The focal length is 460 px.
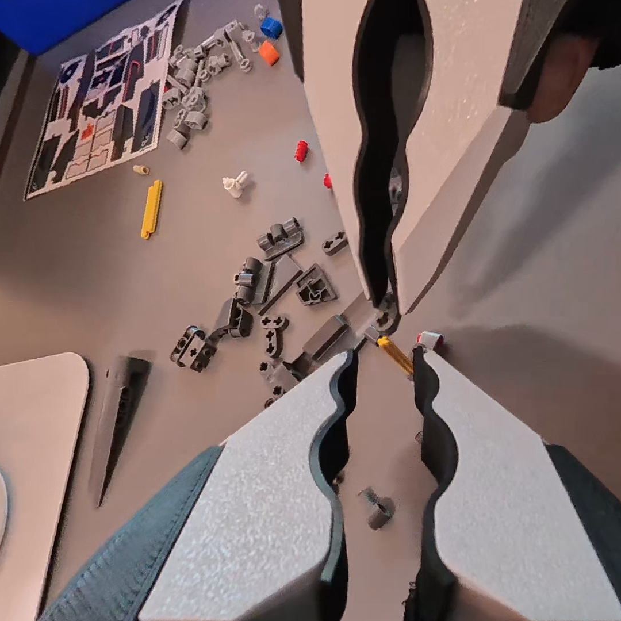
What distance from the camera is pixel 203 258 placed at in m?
0.30

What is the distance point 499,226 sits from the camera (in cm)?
20.0

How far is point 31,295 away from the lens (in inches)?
15.54

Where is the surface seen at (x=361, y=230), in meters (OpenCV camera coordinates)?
(0.016, -0.022, 0.144)

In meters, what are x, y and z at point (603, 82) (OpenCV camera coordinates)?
(0.127, -0.096, 0.204)

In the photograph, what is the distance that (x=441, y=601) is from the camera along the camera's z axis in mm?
62

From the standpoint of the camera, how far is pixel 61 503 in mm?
273

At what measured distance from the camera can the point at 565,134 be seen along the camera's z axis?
20.3 cm

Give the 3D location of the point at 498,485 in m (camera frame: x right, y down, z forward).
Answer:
(0.034, 0.031, 0.076)

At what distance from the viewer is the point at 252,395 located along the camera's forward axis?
235 mm

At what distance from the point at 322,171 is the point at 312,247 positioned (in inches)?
1.89

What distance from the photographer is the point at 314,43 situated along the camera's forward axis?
141 mm

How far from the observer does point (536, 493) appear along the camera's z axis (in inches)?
2.86
